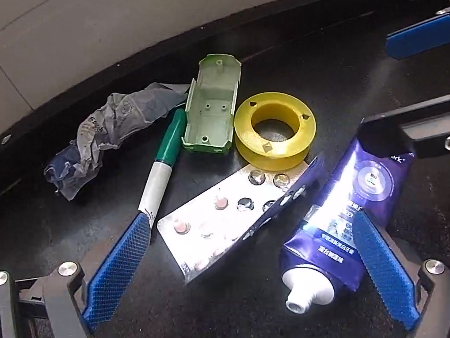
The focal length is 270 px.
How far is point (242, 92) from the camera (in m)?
0.225
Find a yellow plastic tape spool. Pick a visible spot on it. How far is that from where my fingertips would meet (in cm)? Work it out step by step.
Where the fingertips would meet: at (247, 208), depth: about 13.1 cm
Yellow plastic tape spool: at (267, 155), depth: about 17.1 cm
Ahead = object depth - fingertip depth = 17.1 - 13.1 = 4.0 cm
Right of the fingertips: about 1.3 cm
Down from the fingertips: about -2.4 cm
Straight-line distance = sqrt(ahead^2 + right^2 + down^2) = sqrt(4.0^2 + 1.3^2 + (-2.4)^2) = 4.8 cm
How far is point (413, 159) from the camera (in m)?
0.191
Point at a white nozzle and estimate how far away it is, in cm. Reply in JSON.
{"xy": [309, 285], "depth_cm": 12.4}
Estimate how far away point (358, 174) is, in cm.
17.5
